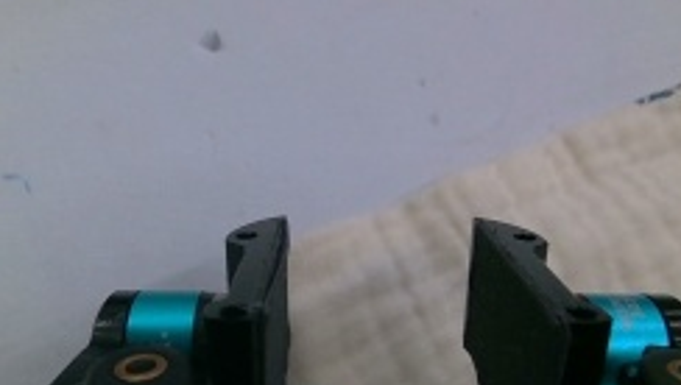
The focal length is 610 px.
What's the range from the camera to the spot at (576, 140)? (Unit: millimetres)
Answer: 161 mm
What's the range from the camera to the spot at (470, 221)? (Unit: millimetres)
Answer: 140 mm
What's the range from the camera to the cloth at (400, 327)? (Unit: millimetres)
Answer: 121 mm
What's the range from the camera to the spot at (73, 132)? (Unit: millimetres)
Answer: 133 mm
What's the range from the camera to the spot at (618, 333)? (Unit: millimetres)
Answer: 78 mm
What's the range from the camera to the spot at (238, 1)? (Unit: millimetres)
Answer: 166 mm
